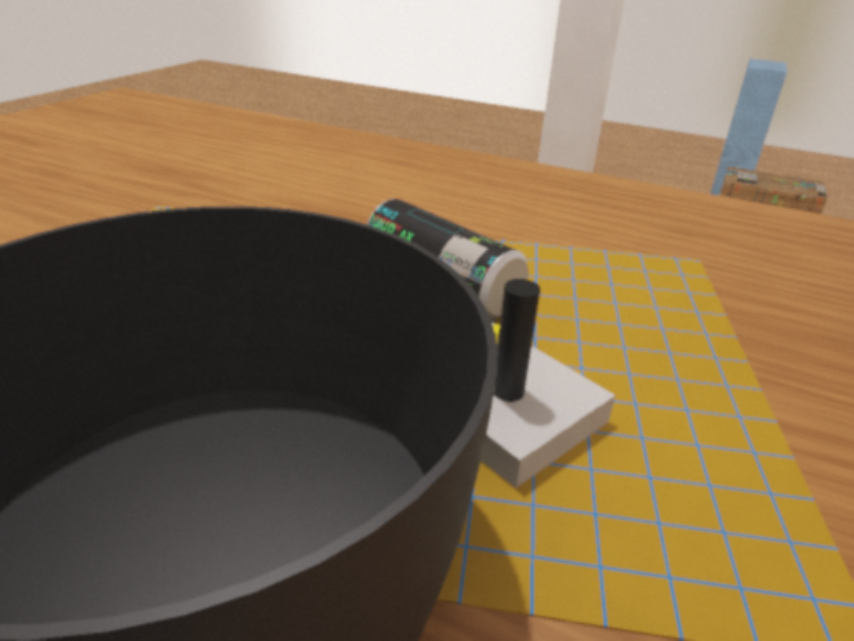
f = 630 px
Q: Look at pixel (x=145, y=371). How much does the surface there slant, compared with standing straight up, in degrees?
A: 10
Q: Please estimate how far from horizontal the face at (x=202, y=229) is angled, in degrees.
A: 89
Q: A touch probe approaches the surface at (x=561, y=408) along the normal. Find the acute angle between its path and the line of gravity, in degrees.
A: 0
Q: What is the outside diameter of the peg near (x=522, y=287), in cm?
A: 1.9
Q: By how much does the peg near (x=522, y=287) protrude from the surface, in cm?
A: 6.9
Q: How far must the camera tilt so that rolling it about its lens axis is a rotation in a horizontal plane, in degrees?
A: 58
